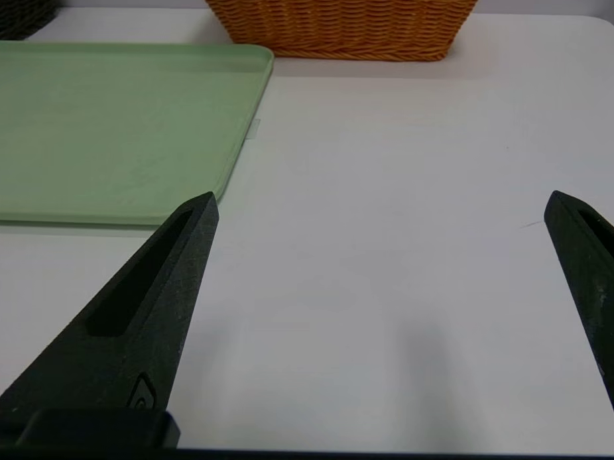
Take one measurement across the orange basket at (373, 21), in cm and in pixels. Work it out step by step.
Actual size ≈ 23.6 cm
Opposite edges: (221, 21), (463, 21)
Apparent size = 463 − 221 = 242 px
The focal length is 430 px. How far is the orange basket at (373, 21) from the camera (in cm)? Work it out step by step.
Depth = focal length × actual size ÷ apparent size = 430 × 23.6 ÷ 242 = 41.9 cm
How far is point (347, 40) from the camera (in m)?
0.430
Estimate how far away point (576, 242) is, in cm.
10.1
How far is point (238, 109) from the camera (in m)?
0.369
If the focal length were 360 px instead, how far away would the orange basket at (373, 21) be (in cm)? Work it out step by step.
Depth = focal length × actual size ÷ apparent size = 360 × 23.6 ÷ 242 = 35.1 cm
